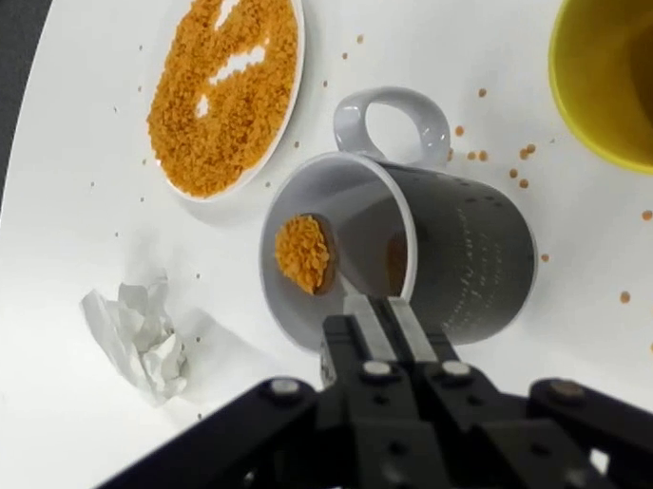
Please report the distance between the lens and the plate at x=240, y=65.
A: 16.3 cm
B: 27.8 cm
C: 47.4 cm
C: 47.4 cm
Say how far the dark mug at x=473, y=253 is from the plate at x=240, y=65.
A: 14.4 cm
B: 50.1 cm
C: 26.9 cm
C: 26.9 cm
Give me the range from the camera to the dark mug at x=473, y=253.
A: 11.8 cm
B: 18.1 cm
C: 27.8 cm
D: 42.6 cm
C: 27.8 cm
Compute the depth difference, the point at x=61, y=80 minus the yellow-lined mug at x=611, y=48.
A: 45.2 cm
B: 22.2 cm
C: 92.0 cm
A: 45.2 cm
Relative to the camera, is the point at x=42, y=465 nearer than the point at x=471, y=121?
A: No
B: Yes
A: No
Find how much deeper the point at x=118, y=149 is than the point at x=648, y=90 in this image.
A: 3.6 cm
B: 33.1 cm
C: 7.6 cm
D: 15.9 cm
B: 33.1 cm
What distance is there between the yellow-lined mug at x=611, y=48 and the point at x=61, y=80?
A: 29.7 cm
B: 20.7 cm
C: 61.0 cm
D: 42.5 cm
C: 61.0 cm
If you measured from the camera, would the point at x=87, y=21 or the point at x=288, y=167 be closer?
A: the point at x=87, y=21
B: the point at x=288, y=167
B: the point at x=288, y=167
